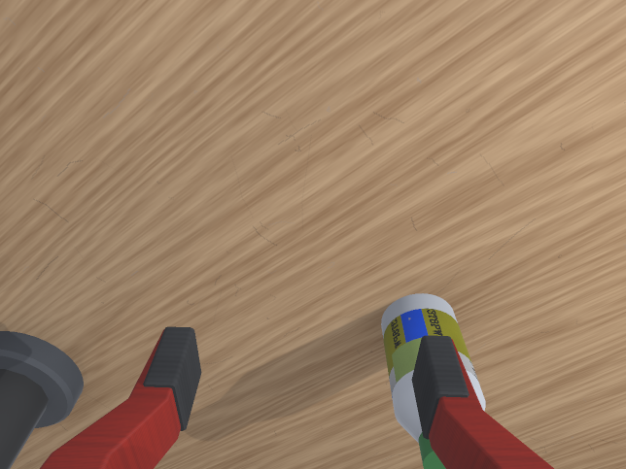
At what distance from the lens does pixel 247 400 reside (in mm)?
364

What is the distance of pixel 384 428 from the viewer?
1.244 feet

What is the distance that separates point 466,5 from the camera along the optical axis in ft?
0.683

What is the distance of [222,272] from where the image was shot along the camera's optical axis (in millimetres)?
295

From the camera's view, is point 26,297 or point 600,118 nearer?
point 600,118

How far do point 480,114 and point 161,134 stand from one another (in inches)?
6.74

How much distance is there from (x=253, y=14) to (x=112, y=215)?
0.146 metres

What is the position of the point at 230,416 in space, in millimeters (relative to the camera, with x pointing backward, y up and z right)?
(-375, -152, -69)

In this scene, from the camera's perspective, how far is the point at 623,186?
0.838 feet

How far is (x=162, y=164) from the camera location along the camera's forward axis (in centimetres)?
25.5

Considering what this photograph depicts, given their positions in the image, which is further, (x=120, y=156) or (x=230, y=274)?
(x=230, y=274)

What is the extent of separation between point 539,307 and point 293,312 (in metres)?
0.168

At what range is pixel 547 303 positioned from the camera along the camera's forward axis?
0.991 ft

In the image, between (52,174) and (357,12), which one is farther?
(52,174)

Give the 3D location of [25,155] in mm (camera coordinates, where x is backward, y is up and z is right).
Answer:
(-254, 45, -163)

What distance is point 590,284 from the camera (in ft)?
0.961

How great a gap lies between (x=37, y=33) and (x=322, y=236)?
182mm
